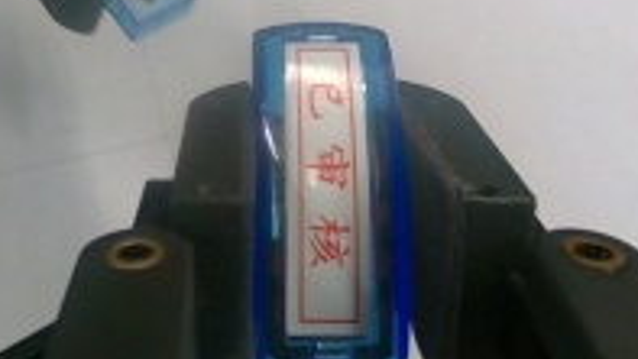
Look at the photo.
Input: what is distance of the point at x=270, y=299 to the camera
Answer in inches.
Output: 3.3
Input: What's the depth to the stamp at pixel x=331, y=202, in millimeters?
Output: 86
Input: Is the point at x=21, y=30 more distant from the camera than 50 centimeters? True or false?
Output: false
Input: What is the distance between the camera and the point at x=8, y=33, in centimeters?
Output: 38.2
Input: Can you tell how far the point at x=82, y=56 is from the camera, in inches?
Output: 14.7
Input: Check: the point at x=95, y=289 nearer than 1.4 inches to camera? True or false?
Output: false
